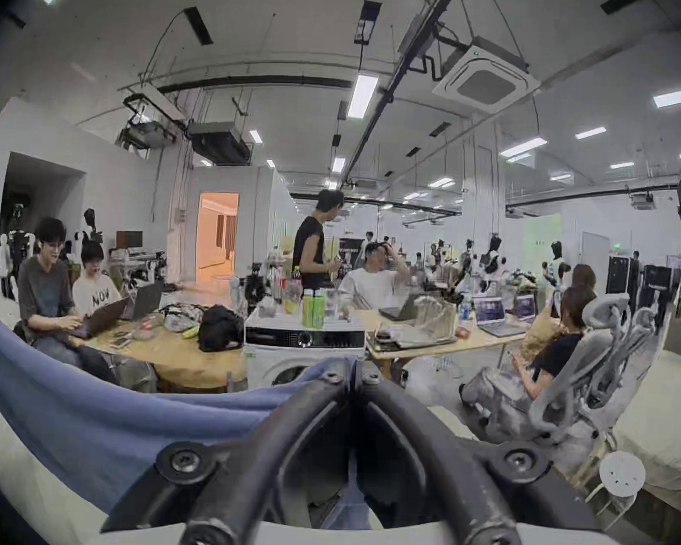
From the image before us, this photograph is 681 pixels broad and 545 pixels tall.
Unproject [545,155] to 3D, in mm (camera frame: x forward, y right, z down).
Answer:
(4728, 6027, -3388)

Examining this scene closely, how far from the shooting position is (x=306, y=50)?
2.50m

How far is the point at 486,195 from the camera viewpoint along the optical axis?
5.31 meters

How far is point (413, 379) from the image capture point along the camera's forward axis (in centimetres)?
216.7

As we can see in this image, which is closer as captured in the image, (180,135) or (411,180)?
(180,135)

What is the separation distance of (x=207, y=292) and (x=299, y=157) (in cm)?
611.3

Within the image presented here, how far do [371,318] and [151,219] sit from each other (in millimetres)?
5751

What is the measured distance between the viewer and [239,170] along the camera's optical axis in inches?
211.43

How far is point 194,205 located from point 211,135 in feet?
6.86

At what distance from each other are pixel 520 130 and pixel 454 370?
655.8 centimetres

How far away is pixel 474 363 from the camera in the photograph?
2.38 metres

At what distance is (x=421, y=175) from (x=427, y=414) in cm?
921.6

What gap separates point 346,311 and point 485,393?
36.89 inches

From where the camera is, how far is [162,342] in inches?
36.48

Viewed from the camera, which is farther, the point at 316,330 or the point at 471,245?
the point at 471,245

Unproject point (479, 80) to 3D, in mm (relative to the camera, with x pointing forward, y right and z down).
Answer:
(1795, 1546, -2143)

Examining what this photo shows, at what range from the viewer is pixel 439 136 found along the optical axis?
6.63 metres

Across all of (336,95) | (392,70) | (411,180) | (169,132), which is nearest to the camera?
(392,70)

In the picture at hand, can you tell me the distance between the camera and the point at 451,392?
190.7cm

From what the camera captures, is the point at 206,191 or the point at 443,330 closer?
the point at 443,330

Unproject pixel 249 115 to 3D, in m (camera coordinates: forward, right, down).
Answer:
(5.851, -2.790, -4.666)

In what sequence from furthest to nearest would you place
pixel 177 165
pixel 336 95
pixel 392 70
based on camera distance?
pixel 336 95 → pixel 177 165 → pixel 392 70

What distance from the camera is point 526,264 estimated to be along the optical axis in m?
3.85
